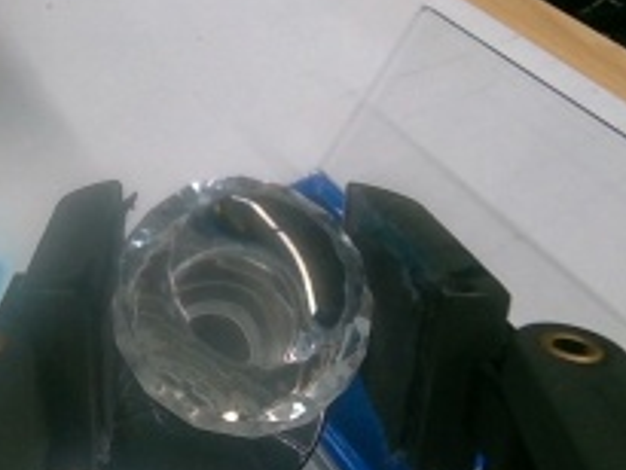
the spot at <361, 428> camera range = 23 cm.
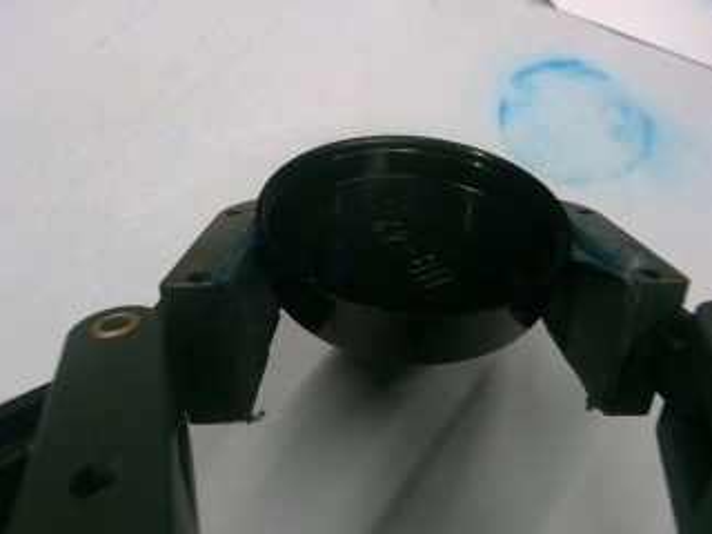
the spot at <390, 434> camera range = 11 cm.
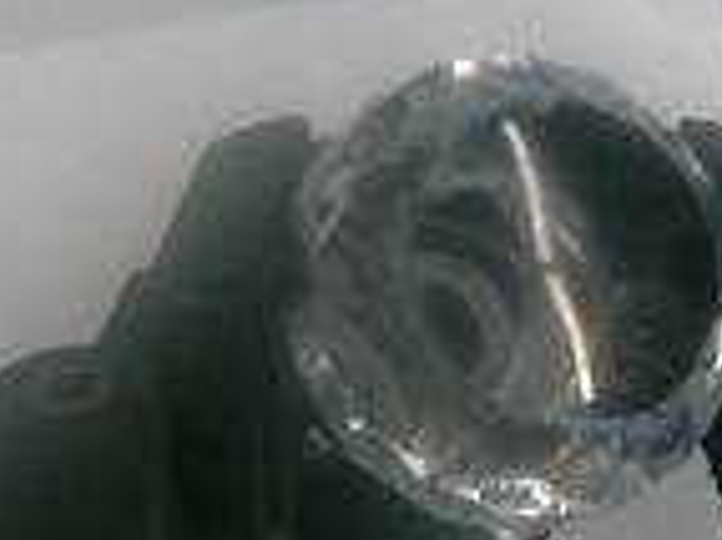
the spot at <522, 456> camera range = 8 cm.
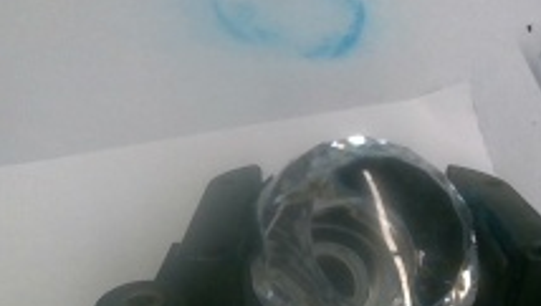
the paper sheet at <64, 211> camera range = 14 cm.
